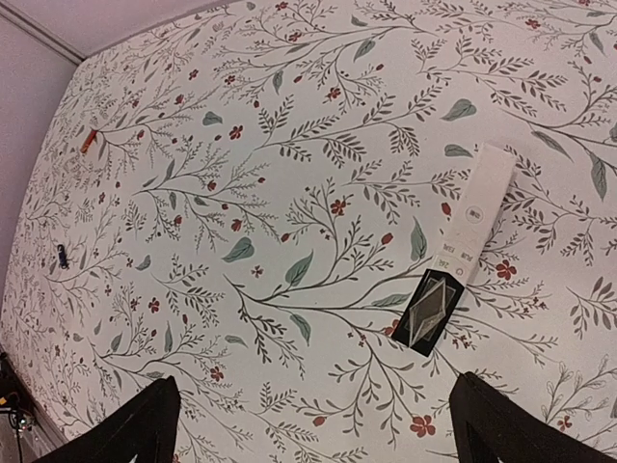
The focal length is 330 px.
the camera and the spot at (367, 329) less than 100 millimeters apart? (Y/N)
N
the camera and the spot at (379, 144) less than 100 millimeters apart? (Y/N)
N
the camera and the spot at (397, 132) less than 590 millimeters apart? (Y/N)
Y
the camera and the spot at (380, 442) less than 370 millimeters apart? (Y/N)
Y
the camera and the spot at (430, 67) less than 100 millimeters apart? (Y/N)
N
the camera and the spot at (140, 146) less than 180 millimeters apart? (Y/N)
N
